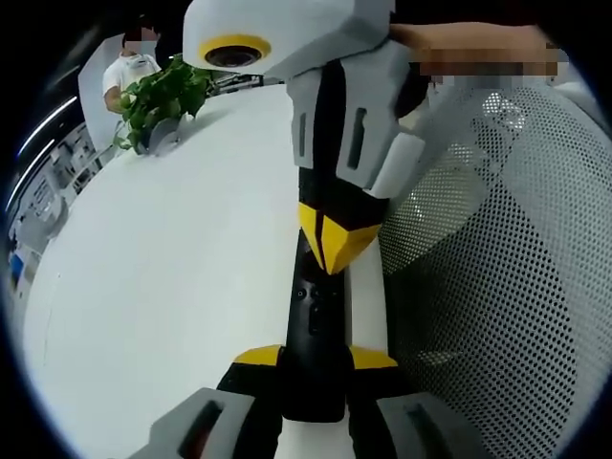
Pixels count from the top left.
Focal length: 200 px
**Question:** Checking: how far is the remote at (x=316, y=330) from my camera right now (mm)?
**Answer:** 118 millimetres

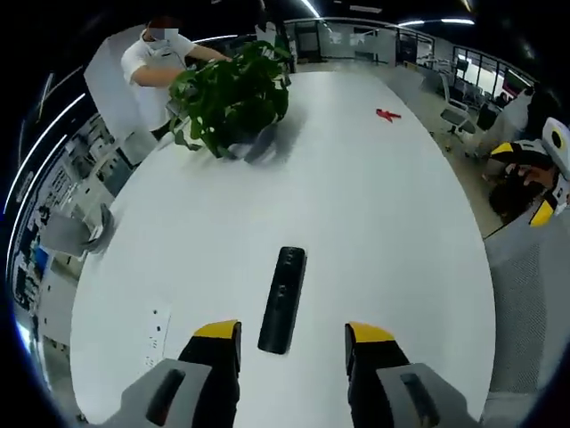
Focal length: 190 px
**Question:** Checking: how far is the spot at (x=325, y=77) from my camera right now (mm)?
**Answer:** 907 millimetres

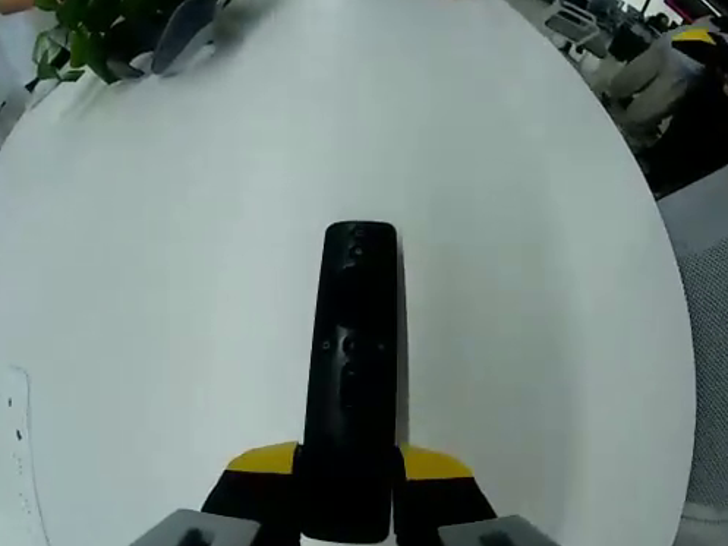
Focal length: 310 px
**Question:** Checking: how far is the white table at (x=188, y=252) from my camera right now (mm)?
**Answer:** 171 millimetres

